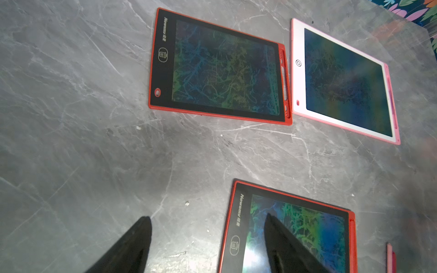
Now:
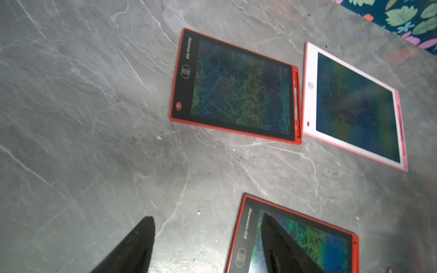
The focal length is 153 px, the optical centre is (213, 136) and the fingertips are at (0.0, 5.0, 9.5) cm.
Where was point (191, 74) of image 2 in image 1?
[169, 57]
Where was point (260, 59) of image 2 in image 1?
[244, 38]
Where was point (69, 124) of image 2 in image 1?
[34, 120]
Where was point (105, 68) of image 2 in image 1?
[72, 55]
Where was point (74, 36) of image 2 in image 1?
[33, 22]
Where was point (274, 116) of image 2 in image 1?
[261, 97]
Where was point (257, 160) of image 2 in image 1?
[247, 144]
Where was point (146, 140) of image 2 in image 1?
[124, 131]
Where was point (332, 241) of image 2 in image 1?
[328, 220]
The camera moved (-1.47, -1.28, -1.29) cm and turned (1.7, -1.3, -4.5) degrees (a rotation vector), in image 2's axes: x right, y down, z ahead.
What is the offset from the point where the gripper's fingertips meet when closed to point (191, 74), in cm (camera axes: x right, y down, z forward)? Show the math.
Match in image 1: (169, 57)
Lens distortion: small, but non-square pixels can throw off triangulation
Depth ≈ 22.9 cm
Right of the camera ≈ -3.3 cm
Down from the camera ≈ -8.7 cm
From the fingertips = (right, down, depth) - fingertips = (-3.3, -8.7, 22.9) - (0.0, 5.0, 9.5) = (-3.3, -13.7, 13.4) cm
Would closing now pinch that exact spot? no
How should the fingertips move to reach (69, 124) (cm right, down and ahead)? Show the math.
Match in image 1: (34, 120)
Lens distortion: small
Without the rotation = (34, 120) rotated by (-1.7, 1.3, 4.5) degrees = (44, 111)
Shift in x = 44 - 69 = -25 px
Pixels from centre = 44 - 213 = -169 px
Depth = (focal length * move right - pixels from centre * move ahead) / shift = (153 * (-1.47) - (-169) * (-1.29)) / (-25) = (-224.91 - 218.01) / (-25) = -442.92 / (-25) = 17.7 cm
Right of the camera = (x - centre x) * depth / focal length = (69 - 213) * 17.7 / 153 = -16.7 cm
Down from the camera = (y - centre y) * depth / focal length = (124 - 136) * 17.7 / 153 = -1.4 cm
From the fingertips = (right, down, depth) - fingertips = (-16.7, -1.4, 17.7) - (0.0, 5.0, 9.5) = (-16.7, -6.4, 8.2) cm
Would closing now pinch that exact spot? no
